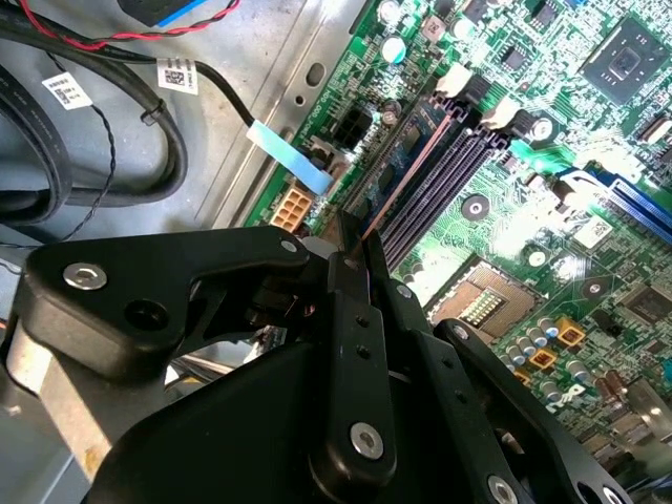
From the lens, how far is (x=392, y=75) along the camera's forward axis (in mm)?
153

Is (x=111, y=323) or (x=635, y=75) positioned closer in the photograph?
(x=111, y=323)

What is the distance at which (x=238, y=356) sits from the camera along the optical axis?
239 mm

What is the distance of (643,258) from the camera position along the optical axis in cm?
18.8

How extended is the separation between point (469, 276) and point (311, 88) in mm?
109

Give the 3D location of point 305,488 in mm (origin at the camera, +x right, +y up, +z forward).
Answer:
(-4, -34, 59)

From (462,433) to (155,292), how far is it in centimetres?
5.9

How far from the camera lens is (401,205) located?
174 millimetres

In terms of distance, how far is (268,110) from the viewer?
0.17 m

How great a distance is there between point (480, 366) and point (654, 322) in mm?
157

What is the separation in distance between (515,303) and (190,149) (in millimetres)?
168

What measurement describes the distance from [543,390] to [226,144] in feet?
0.69

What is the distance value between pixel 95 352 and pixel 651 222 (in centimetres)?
19.8

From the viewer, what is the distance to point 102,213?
0.654 feet

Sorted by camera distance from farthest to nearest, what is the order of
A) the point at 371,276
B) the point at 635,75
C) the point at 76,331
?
the point at 635,75
the point at 371,276
the point at 76,331

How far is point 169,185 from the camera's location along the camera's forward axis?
186 millimetres

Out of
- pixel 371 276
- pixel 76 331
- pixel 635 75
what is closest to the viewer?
pixel 76 331

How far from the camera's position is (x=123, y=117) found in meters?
0.17

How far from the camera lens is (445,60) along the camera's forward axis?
15.0 cm

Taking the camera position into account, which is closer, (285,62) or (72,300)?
(72,300)

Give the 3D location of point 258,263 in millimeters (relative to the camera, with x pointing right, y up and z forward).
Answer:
(-18, -3, 99)

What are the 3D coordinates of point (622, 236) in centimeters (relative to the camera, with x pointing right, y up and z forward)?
(12.8, 0.6, 18.3)

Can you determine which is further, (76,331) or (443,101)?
(443,101)
